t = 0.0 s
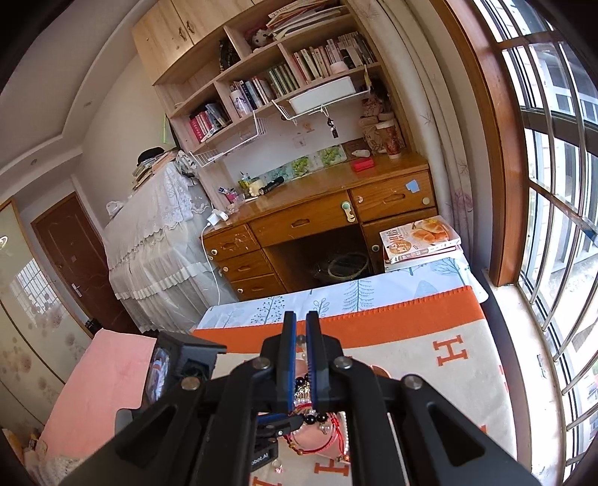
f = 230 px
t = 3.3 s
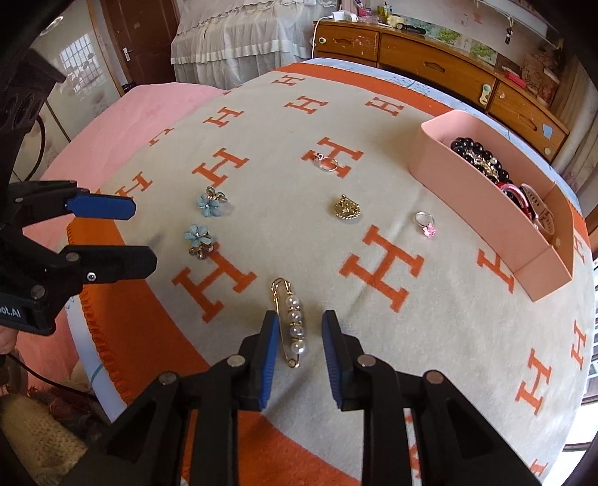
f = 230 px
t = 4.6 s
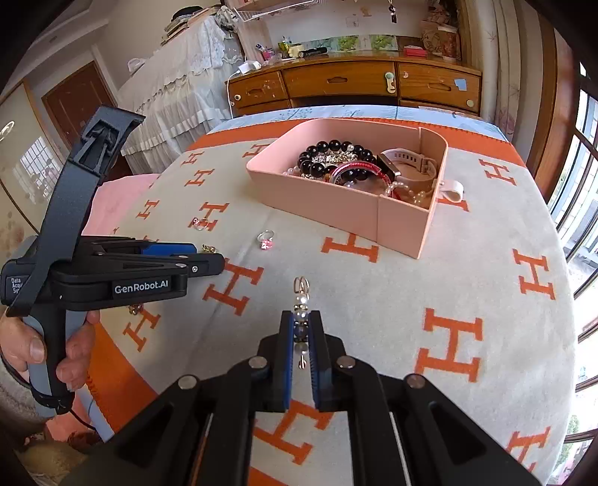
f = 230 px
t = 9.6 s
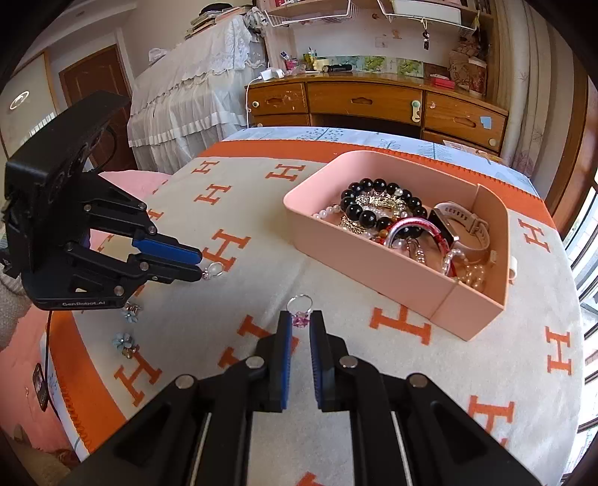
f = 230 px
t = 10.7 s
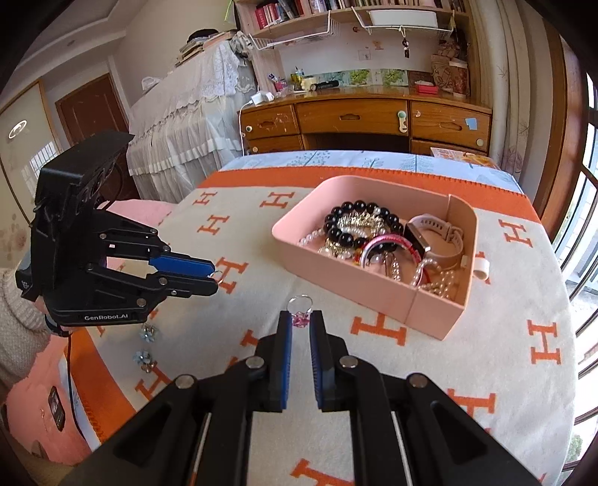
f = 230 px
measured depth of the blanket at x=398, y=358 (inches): 6
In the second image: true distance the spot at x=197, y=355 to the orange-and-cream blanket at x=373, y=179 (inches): 7
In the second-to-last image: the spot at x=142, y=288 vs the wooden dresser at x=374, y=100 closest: spot at x=142, y=288
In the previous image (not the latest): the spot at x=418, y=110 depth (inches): 25
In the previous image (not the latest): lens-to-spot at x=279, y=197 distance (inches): 10
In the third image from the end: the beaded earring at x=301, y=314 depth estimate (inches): 5
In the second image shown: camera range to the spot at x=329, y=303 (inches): 5
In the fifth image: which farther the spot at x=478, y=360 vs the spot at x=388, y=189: spot at x=388, y=189
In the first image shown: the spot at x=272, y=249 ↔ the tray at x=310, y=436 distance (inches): 39
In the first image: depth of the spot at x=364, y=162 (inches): 36
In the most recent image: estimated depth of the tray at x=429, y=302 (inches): 5
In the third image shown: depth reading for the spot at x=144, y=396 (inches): 5
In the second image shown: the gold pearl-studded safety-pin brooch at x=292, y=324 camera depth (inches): 5
